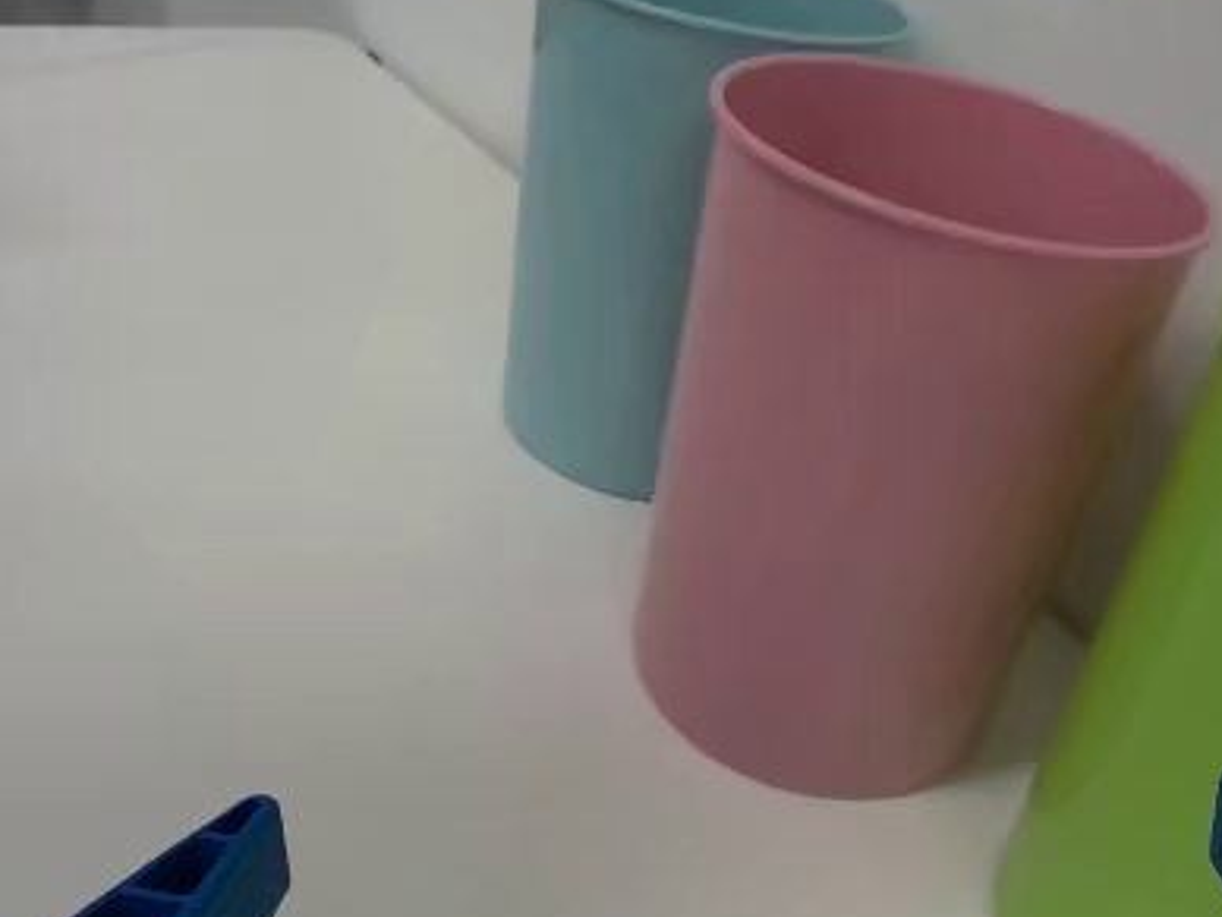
Is a finger opening of 12 inches wide enough for the pink bin at [899, 367]?
Options: No | Yes
Answer: Yes
Which lateral direction should the pink bin at [899, 367] be displaced in so that it is horizontally centred in the frame, the camera remaining stationary?
Options: left | right
Answer: left
